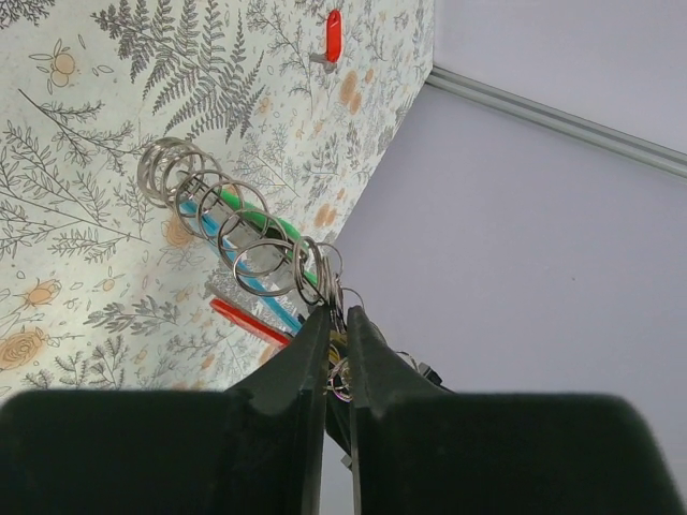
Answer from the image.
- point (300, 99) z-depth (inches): 16.2
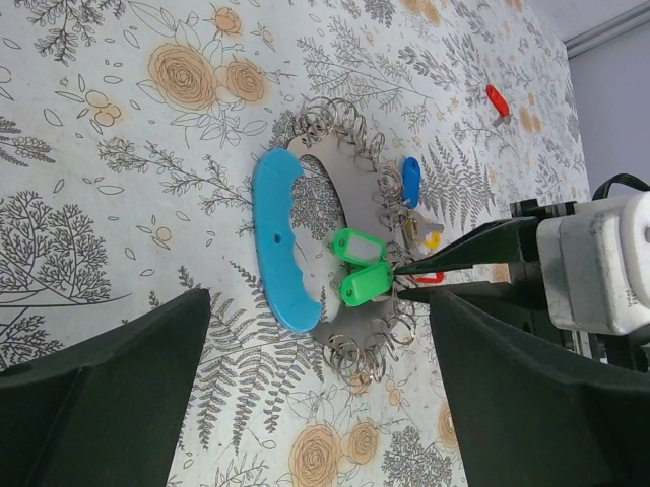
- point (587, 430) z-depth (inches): 2.4
